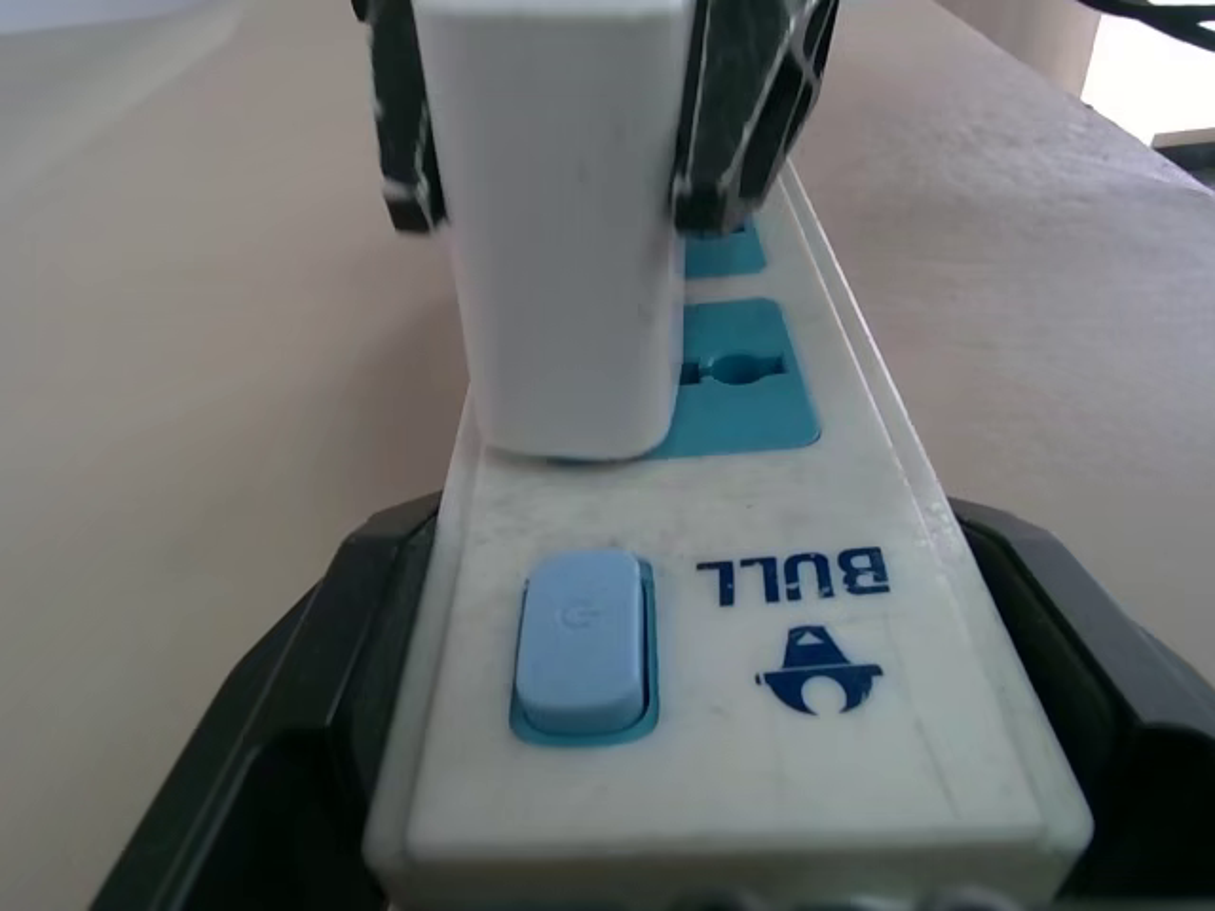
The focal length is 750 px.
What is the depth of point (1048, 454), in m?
0.130
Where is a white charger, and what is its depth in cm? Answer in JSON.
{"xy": [555, 211], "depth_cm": 6.8}
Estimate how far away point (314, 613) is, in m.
0.069
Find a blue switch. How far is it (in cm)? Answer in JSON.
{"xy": [583, 644], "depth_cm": 6.5}
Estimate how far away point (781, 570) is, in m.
0.074
